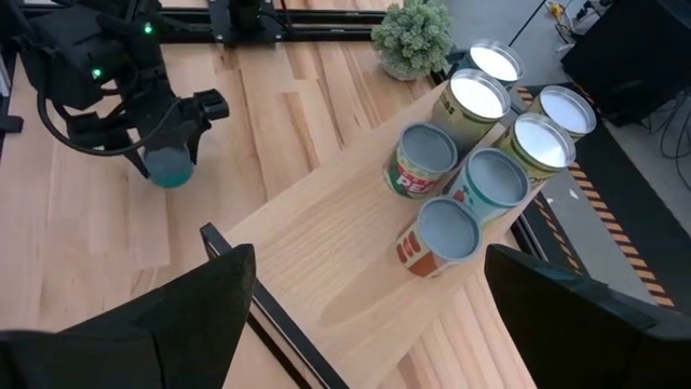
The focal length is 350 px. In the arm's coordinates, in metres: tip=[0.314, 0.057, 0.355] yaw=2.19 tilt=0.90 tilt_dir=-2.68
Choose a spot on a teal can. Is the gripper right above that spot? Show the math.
Teal can: pixel (168, 168)
Spot straight below the gripper: (310, 341)
Error right in the picture ~ -0.184 m
Error up in the picture ~ 0.223 m
Picture right, in the arm's axes = (cos(yaw), sin(yaw)) = (cos(2.19), sin(2.19)) = (-0.580, 0.814)
Picture up, in the arm's axes = (-sin(yaw), cos(yaw)) = (-0.814, -0.580)
Move = error right * picture right + error up * picture up = -0.184 * (-0.580, 0.814) + 0.223 * (-0.814, -0.580) = (-0.075, -0.279) m
Target = tip + move = (0.314, 0.057) + (-0.075, -0.279) = (0.239, -0.222) m
Length of the move = sqrt((-0.075)**2 + (-0.279)**2) = 0.289 m
Lined up (within 0.02 m)? 0.289 >= 0.02, so no
